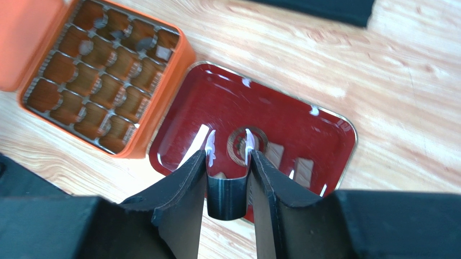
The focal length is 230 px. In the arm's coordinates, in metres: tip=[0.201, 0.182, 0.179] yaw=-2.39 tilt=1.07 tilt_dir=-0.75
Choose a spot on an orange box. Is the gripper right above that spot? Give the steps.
Orange box: at (96, 59)
Spot straight below the gripper: (244, 163)
Gap right in the picture ~ -0.210 m
Gap up in the picture ~ 0.151 m
Picture right, in the arm's axes = (cos(yaw), sin(yaw)) = (cos(-2.39), sin(-2.39)) = (-0.731, -0.683)
Picture up, in the arm's axes = (-sin(yaw), cos(yaw)) = (0.683, -0.731)
Move = gap right * picture right + gap up * picture up = -0.210 * (-0.731, -0.683) + 0.151 * (0.683, -0.731) = (0.257, 0.033) m
Target = tip + move = (0.201, 0.182) + (0.257, 0.033) = (0.458, 0.215) m
Distance to move = sqrt(0.257**2 + 0.033**2) = 0.259 m
Lined up (within 0.02 m)? 0.259 >= 0.02, so no
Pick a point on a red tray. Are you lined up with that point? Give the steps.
Red tray: at (223, 103)
Spot straight below the gripper: (244, 163)
Gap right in the picture ~ -0.028 m
Gap up in the picture ~ 0.085 m
Picture right, in the arm's axes = (cos(yaw), sin(yaw)) = (cos(-2.39), sin(-2.39)) = (-0.731, -0.683)
Picture up, in the arm's axes = (-sin(yaw), cos(yaw)) = (0.683, -0.731)
Move = gap right * picture right + gap up * picture up = -0.028 * (-0.731, -0.683) + 0.085 * (0.683, -0.731) = (0.079, -0.043) m
Target = tip + move = (0.201, 0.182) + (0.079, -0.043) = (0.280, 0.139) m
Distance to move = sqrt(0.079**2 + (-0.043)**2) = 0.090 m
Lined up (within 0.02 m)? 0.090 >= 0.02, so no
